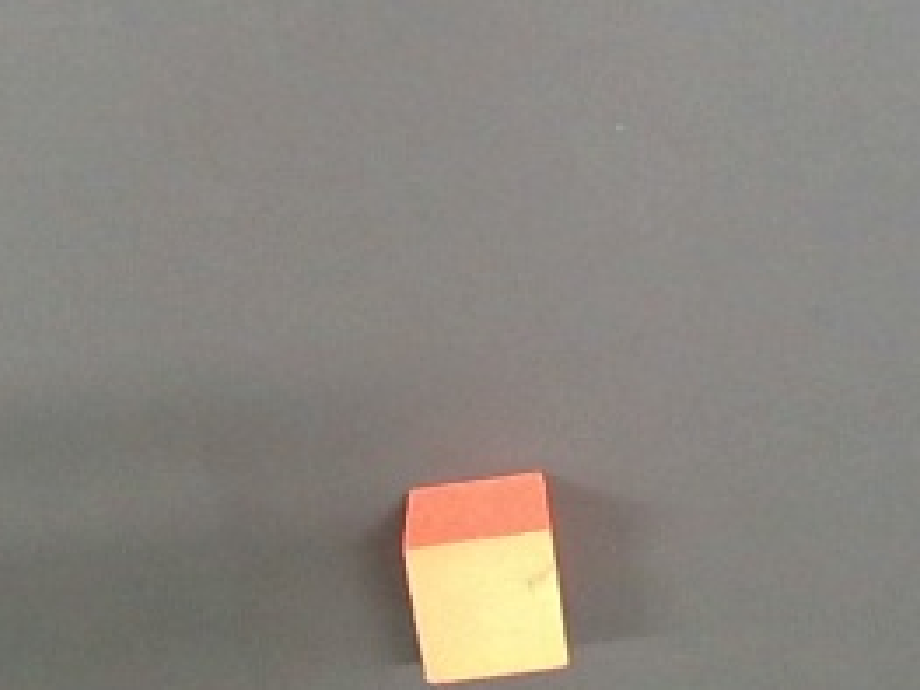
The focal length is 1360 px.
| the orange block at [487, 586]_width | 6.1 centimeters |
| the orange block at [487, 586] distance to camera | 55.2 centimeters |
